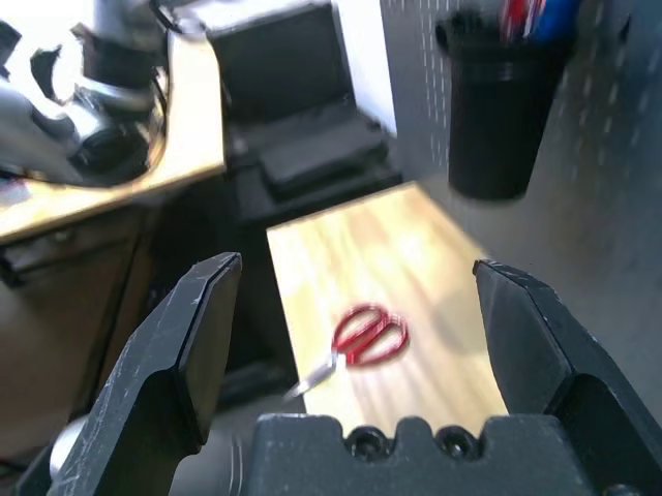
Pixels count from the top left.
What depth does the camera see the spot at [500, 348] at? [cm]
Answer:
Somewhere near 10.7 cm.
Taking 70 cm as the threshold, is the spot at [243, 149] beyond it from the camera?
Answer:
Yes.
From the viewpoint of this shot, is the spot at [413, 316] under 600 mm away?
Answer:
Yes.
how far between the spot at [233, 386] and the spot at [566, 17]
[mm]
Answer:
Roughly 1072 mm.
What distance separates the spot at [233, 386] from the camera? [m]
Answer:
1.097 m from the camera.
